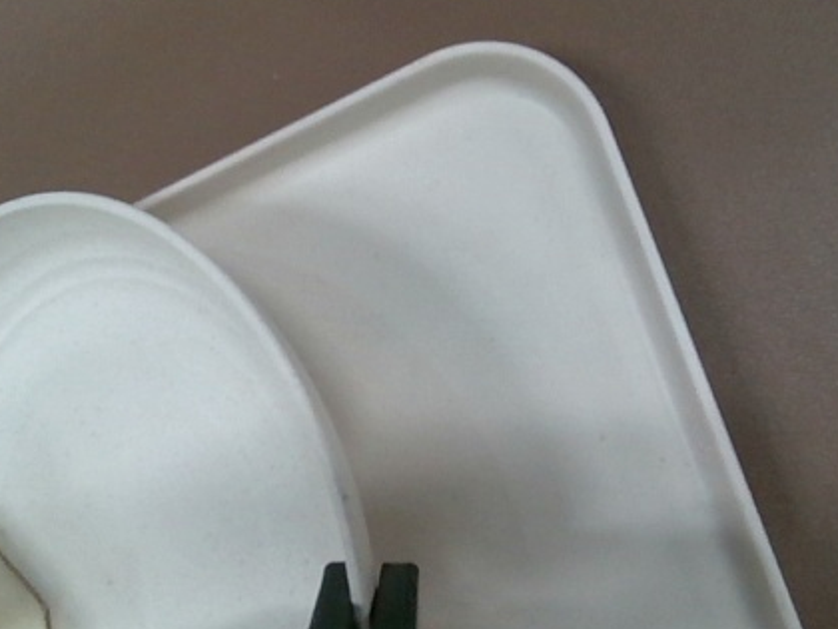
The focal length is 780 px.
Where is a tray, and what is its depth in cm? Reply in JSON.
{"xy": [441, 240], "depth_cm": 19.6}
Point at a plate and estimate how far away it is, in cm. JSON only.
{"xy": [78, 390], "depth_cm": 21.0}
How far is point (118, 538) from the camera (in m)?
0.208
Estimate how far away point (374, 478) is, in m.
0.198
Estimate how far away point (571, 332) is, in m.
0.183
